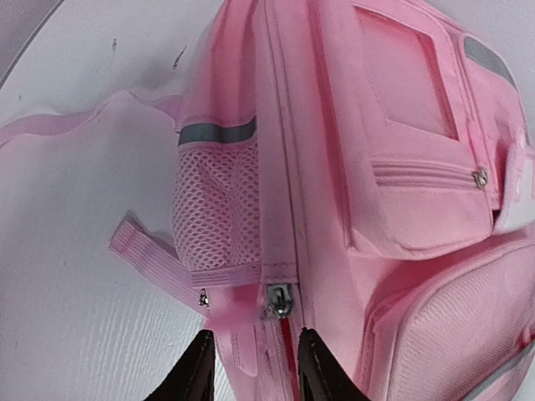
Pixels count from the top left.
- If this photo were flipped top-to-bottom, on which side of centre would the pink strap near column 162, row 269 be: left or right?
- Left
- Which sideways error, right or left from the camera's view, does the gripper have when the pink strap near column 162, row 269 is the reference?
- Right
